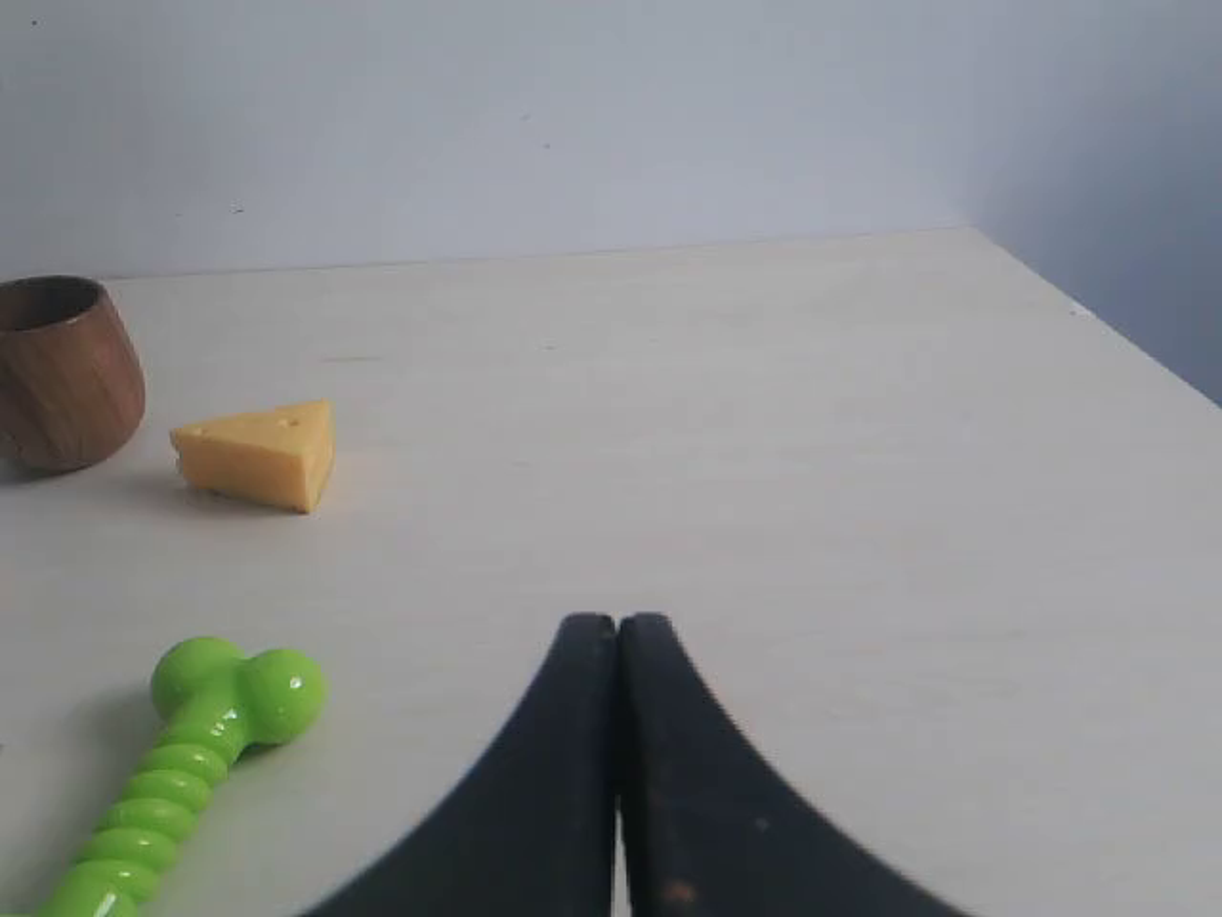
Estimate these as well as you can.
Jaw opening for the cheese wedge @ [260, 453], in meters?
0.042
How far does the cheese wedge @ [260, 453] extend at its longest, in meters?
0.070
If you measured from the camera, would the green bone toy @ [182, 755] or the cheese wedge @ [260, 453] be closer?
green bone toy
